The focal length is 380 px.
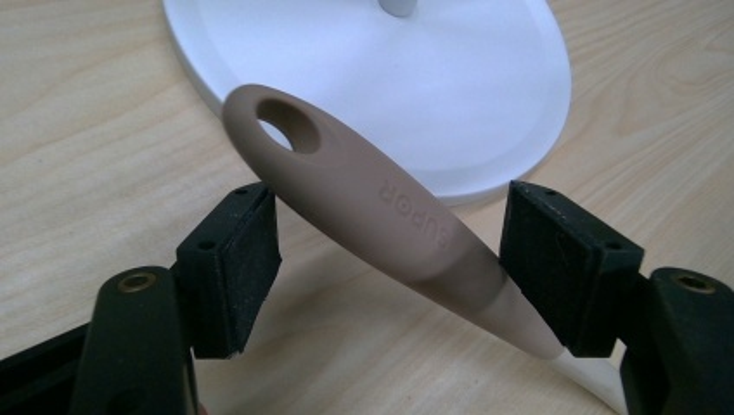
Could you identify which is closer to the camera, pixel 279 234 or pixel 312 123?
pixel 312 123

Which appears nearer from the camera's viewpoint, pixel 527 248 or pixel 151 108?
pixel 527 248

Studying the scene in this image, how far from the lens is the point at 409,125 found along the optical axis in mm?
163

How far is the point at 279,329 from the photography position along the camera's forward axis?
12.8cm

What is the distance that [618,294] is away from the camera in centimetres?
7.2

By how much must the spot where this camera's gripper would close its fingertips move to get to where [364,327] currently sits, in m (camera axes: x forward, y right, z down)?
(0.025, -0.011, 0.042)

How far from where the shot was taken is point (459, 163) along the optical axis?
6.44 inches

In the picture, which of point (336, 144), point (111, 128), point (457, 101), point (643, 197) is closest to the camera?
point (336, 144)

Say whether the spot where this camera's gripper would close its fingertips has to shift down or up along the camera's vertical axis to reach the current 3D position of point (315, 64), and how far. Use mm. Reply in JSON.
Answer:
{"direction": "up", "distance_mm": 63}

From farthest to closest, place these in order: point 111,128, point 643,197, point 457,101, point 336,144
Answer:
point 643,197
point 457,101
point 111,128
point 336,144

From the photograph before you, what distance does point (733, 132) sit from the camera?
261 millimetres

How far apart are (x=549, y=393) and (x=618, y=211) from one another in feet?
0.350

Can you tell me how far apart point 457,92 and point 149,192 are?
138 mm

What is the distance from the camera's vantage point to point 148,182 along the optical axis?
5.22 inches

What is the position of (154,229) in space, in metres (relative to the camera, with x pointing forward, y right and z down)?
(0.128, -0.072, 0.007)

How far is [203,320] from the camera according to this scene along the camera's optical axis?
0.072m

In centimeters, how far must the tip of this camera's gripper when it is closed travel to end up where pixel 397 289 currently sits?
4.5

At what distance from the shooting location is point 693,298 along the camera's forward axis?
0.210ft

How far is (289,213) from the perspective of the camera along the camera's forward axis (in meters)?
0.144

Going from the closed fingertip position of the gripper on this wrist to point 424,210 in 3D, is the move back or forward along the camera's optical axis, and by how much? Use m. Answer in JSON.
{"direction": "back", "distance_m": 0.024}

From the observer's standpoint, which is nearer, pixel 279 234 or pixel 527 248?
pixel 527 248

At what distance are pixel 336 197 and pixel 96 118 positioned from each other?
0.112 m

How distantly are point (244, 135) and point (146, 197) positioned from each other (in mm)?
77

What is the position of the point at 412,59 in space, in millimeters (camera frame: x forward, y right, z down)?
(178, 22, -70)

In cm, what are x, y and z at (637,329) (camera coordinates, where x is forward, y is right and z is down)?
(7.0, 5.1, 2.3)

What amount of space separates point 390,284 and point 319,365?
0.129ft

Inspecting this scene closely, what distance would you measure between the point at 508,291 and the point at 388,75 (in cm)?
11.1
